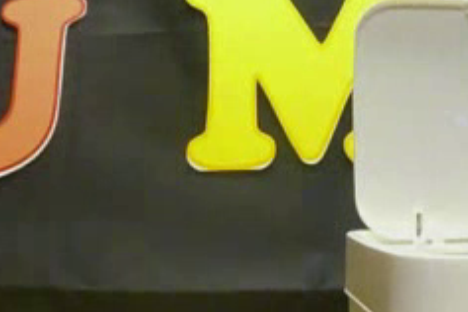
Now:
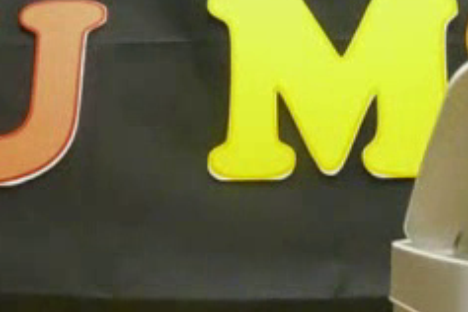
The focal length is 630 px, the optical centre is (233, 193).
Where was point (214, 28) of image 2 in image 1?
[192, 18]
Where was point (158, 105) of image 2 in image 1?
[138, 96]
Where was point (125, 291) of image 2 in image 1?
[106, 282]
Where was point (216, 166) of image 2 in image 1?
[195, 157]
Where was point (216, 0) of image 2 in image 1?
out of view
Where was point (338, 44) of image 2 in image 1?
[318, 31]
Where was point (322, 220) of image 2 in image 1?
[303, 209]
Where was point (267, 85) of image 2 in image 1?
[246, 74]
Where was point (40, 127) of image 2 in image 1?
[22, 120]
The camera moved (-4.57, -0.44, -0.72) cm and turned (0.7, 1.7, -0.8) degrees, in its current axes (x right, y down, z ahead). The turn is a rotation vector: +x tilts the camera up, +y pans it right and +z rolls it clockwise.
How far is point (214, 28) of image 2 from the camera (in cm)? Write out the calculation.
Same point in image 1: (192, 18)
Lens distortion: too large to triangulate
Depth by eye ≈ 77.9 cm
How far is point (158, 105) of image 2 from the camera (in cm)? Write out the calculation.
Same point in image 1: (138, 96)
Lens distortion: too large to triangulate
Depth by eye ≈ 76.3 cm
